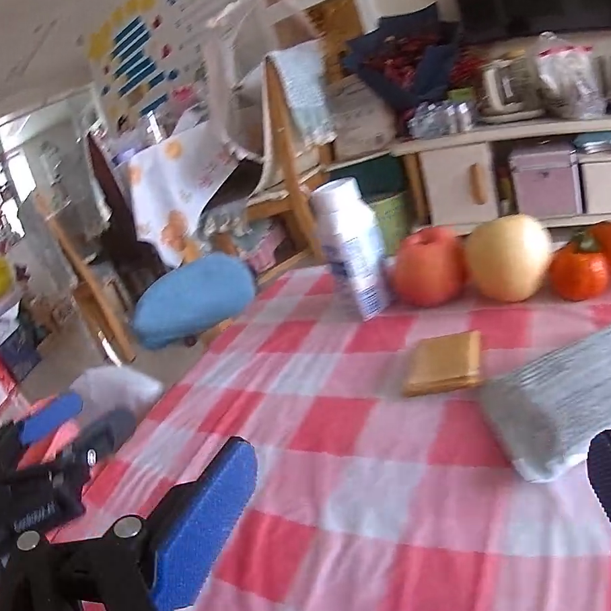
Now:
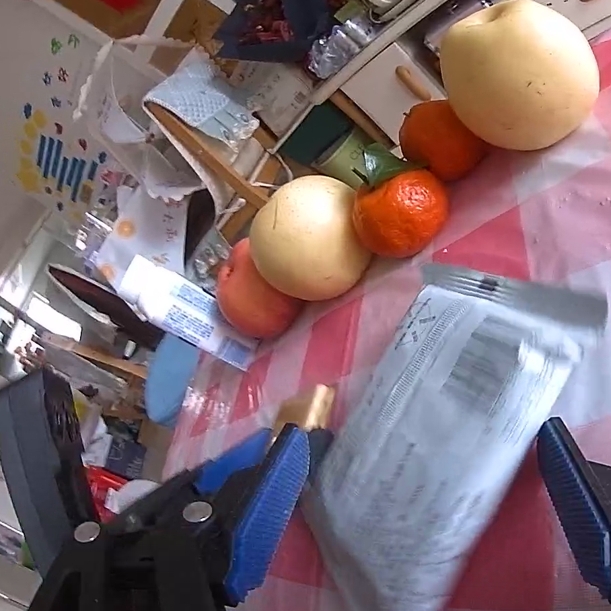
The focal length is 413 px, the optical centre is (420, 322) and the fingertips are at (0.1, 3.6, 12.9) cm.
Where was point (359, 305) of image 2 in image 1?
[528, 313]
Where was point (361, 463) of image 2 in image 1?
[568, 374]
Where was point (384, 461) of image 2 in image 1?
[588, 378]
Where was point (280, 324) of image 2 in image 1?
[441, 300]
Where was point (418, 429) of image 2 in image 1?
out of view
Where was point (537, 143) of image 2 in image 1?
out of view
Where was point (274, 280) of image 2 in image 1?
[478, 268]
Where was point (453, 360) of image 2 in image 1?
out of view
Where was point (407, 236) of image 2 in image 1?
[588, 288]
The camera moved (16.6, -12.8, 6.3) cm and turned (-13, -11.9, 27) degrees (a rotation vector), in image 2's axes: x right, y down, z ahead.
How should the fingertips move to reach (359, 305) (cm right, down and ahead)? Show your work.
In image 1: (528, 313)
Lens distortion: small
Corrected for the turn = (528, 313) rotated by (13, 11.9, -27) degrees = (589, 139)
Shift in x = 589 - 359 = 230 px
Pixels from centre = 589 - 420 = 169 px
Depth = (focal length * move right - pixels from centre * move ahead) / shift = (413 * 16.6 - 169 * 6.3) / 230 = (6855.8 - 1064.7) / 230 = 5791.1 / 230 = 25.2 cm
Right of the camera = (x - centre x) * depth / focal length = (359 - 420) * 25.2 / 413 = -3.7 cm
Down from the camera = (y - centre y) * depth / focal length = (305 - 322) * 25.2 / 413 = -1.0 cm
Offset = (right, down, depth) - fingertips = (-3.7, -1.0, 25.2) - (0.1, 3.6, 12.9) = (-3.8, -4.6, 12.3) cm
If I closed now, would that point be between the fingertips? no
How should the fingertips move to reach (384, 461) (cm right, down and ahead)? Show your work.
In image 1: (588, 378)
Lens distortion: too large to triangulate
Depth by eye ~ 14.0 cm
Right of the camera ~ -1.3 cm
Down from the camera ~ 4.9 cm
Offset = (right, down, depth) - fingertips = (-1.3, 4.9, 14.0) - (0.1, 3.6, 12.9) = (-1.4, 1.3, 1.1) cm
If I closed now, would that point be between the fingertips? maybe
